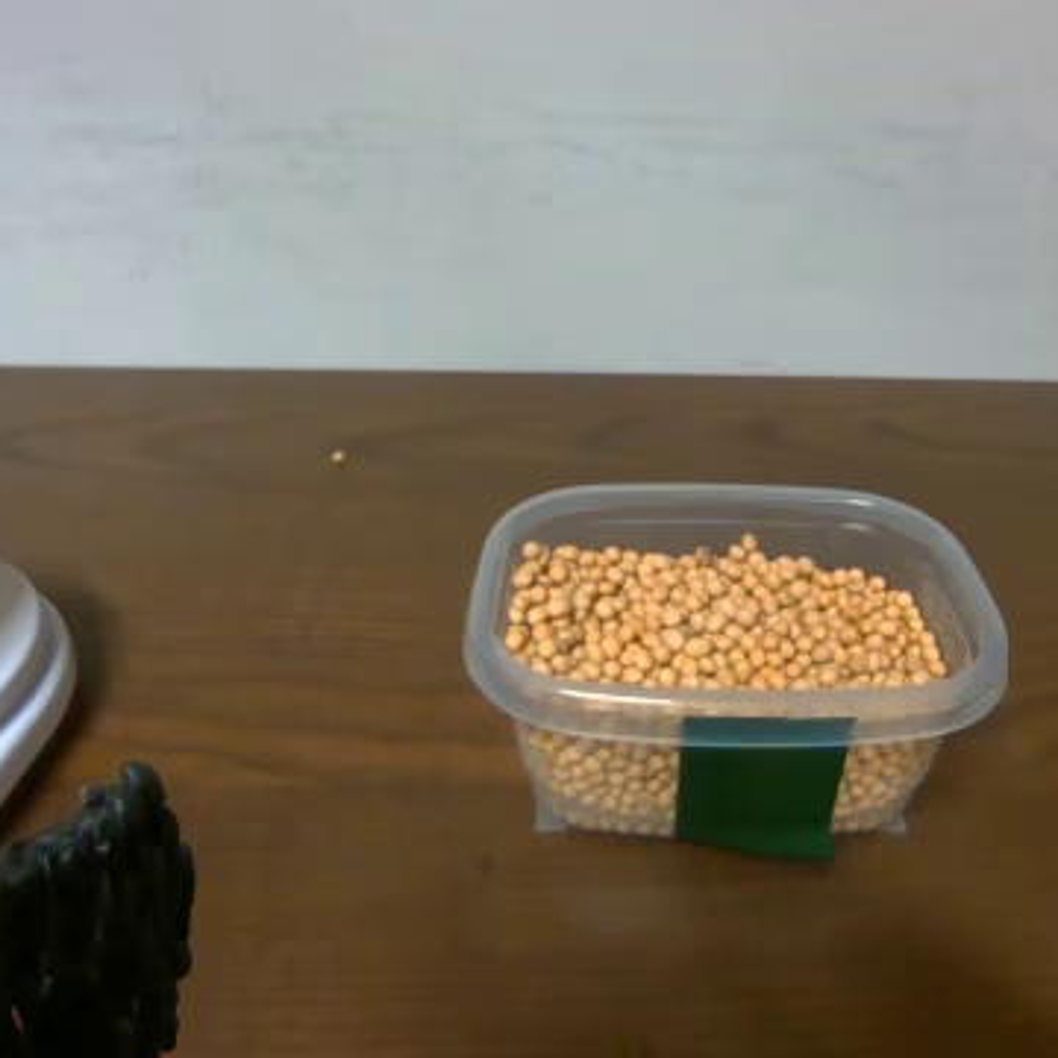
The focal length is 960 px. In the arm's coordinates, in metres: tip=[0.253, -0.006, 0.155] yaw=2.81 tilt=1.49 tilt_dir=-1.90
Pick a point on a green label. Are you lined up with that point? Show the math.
Green label: at (759, 765)
Where the gripper would land if lowered vertically: below the image
Offset right in the image: about 0.034 m
Offset up in the image: about 0.131 m
Image right, in the arm's axes = (cos(yaw), sin(yaw)) = (cos(2.81), sin(2.81)) = (-0.946, 0.326)
Image up, in the arm's axes = (-sin(yaw), cos(yaw)) = (-0.326, -0.946)
Move = offset right * image right + offset up * image up = 0.034 * (-0.946, 0.326) + 0.131 * (-0.326, -0.946) = (-0.075, -0.113) m
New position = tip + move = (0.253, -0.006) + (-0.075, -0.113) = (0.178, -0.119) m
Distance to move = sqrt((-0.075)^2 + (-0.113)^2) = 0.136 m
Lined up (within 0.02 m)? 0.136 >= 0.02, so no
